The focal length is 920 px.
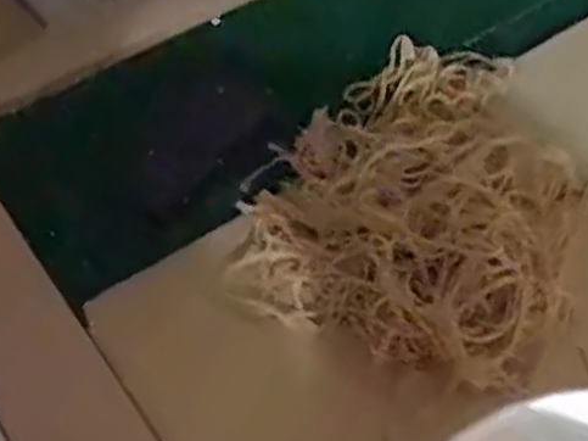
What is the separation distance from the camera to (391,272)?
1.471 feet

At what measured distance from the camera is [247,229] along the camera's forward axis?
475mm

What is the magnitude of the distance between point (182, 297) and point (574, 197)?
0.216 m

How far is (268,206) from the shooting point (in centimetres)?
47.8

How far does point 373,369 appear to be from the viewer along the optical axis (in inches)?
17.30

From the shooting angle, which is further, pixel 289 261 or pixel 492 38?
pixel 492 38

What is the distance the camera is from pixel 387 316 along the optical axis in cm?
44.3

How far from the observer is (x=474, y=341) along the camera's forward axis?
1.426 ft

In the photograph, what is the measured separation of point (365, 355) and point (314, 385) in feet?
0.095

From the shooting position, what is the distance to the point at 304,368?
44.6cm

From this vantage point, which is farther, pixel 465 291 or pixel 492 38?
pixel 492 38

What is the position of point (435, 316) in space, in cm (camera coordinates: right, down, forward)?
(6.7, 4.5, 43.9)

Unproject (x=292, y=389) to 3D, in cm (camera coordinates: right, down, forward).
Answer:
(-0.1, 8.1, 44.5)

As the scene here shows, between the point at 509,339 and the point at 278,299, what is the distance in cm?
11.2

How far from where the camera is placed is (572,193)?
497 millimetres

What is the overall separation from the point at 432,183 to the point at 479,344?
0.275 feet

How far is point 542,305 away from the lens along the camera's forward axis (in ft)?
1.448

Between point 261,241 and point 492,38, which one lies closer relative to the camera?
point 261,241

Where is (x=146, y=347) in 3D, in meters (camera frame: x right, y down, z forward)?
(-0.072, 0.062, 0.452)

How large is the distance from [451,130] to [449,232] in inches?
2.79

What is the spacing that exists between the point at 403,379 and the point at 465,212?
8.7 cm
